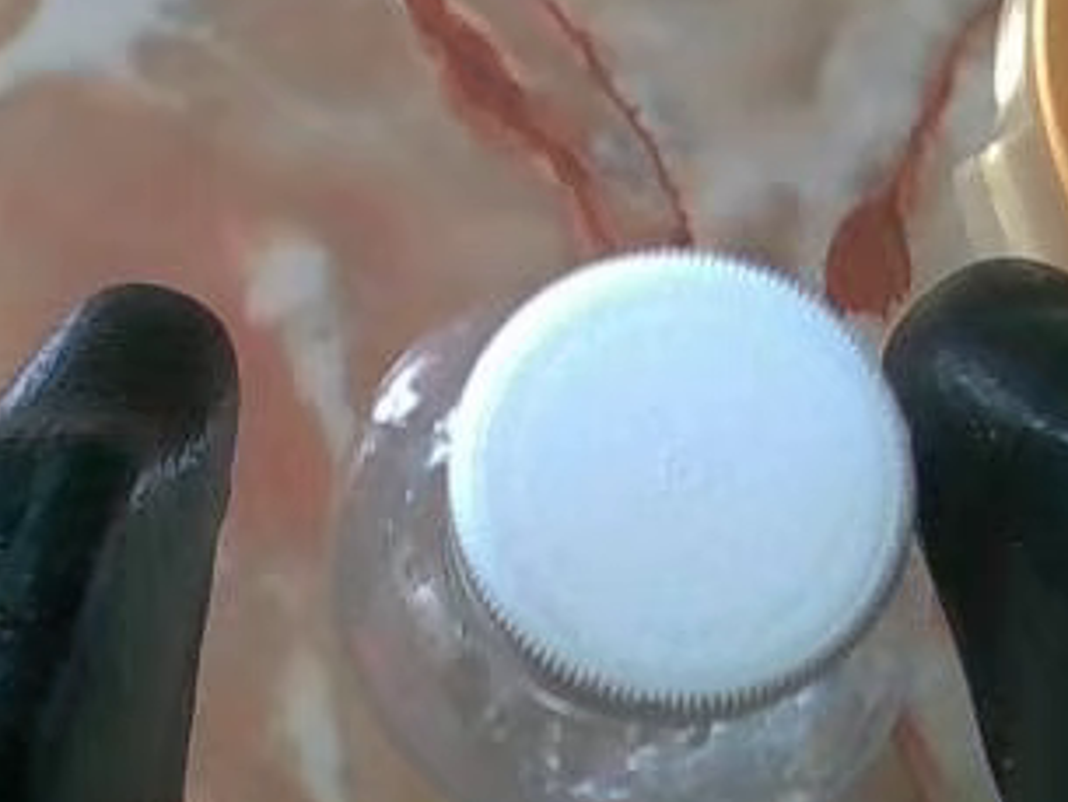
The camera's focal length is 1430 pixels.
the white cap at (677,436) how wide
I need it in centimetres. About 2.6 centimetres.
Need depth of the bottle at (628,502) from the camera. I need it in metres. 0.082 metres.
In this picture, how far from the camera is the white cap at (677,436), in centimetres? Its depth is about 8.3 centimetres.
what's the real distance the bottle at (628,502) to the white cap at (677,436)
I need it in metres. It's about 0.005 metres.
